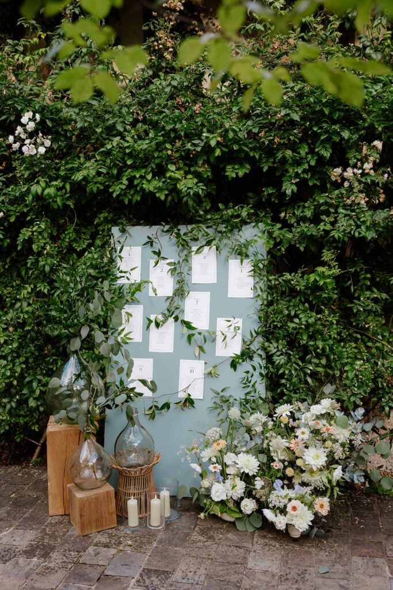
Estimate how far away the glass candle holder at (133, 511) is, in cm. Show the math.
Opposite edges: (134, 496), (134, 531)
Real size ≈ 22.8 cm
Size in the image = 531 − 496 = 35 px
Focal length ≈ 490 px
Depth = focal length × real size / size in the image = 490 × 22.8 / 35 = 319.2 cm
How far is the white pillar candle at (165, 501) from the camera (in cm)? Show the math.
Opposite edges: (164, 488), (166, 519)
Real size ≈ 20.1 cm
Size in the image = √((166 − 164)² + (519 − 488)²) = 31 px
Depth = focal length × real size / size in the image = 490 × 20.1 / 31 = 317.7 cm
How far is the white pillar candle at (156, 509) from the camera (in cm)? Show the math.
Opposite edges: (155, 495), (155, 527)
Real size ≈ 20.1 cm
Size in the image = 527 − 495 = 32 px
Depth = focal length × real size / size in the image = 490 × 20.1 / 32 = 307.8 cm
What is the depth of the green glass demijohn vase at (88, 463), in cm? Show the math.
Opposite edges: (90, 436), (90, 490)
Real size ≈ 34.3 cm
Size in the image = 490 − 436 = 54 px
Depth = focal length × real size / size in the image = 490 × 34.3 / 54 = 311.2 cm
